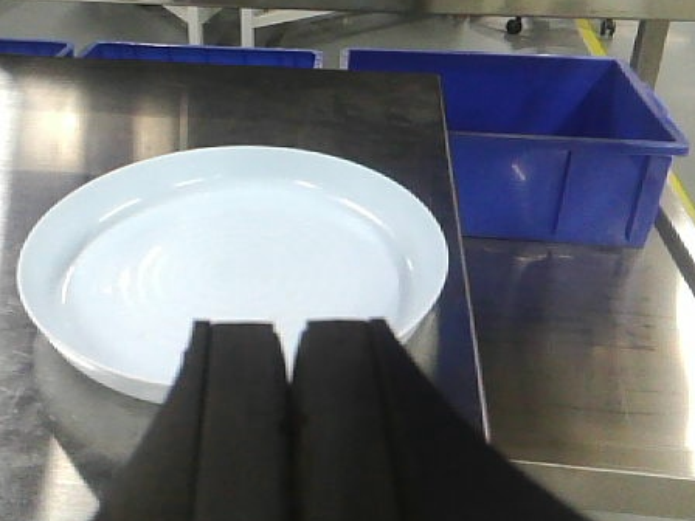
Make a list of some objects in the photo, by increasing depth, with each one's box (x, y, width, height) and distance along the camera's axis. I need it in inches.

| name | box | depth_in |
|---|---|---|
| white oval plate | [17, 146, 431, 256] | 13.5 |
| blue plastic bin | [344, 50, 343, 197] | 40.2 |

